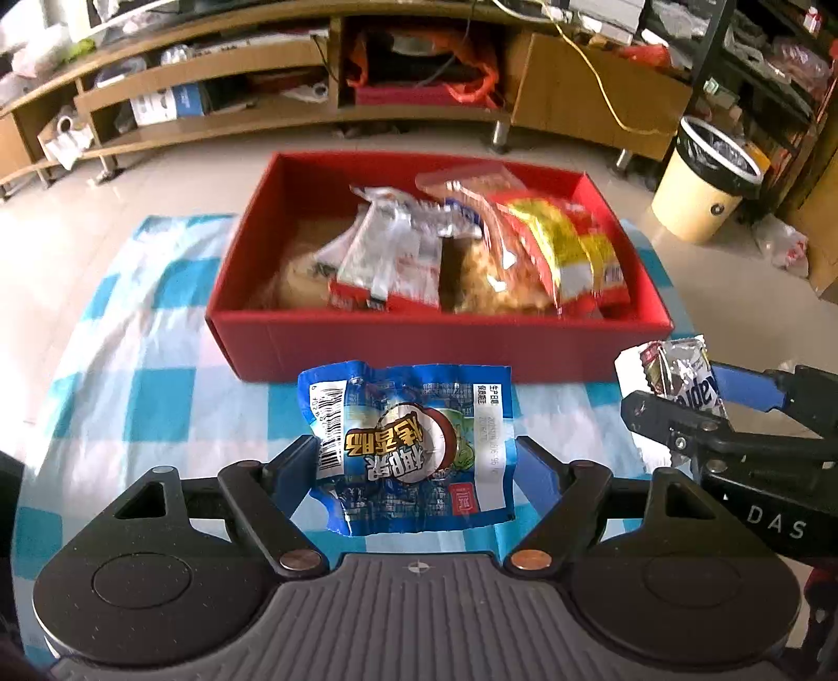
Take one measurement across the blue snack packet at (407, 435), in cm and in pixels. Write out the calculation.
Physical size ≈ 6.2 cm
Edge pixels: (403, 366), (413, 531)
Apparent size = √((413 - 403)² + (531 - 366)²) = 165 px
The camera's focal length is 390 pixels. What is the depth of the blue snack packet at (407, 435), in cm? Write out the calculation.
Distance from the camera = focal length · physical size / apparent size = 390 · 6.2 / 165 = 14.7 cm
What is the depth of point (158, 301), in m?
0.27
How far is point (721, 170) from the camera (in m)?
0.61
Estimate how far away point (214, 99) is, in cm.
73.2
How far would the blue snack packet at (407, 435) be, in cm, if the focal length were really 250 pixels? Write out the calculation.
Distance from the camera = focal length · physical size / apparent size = 250 · 6.2 / 165 = 9.4 cm
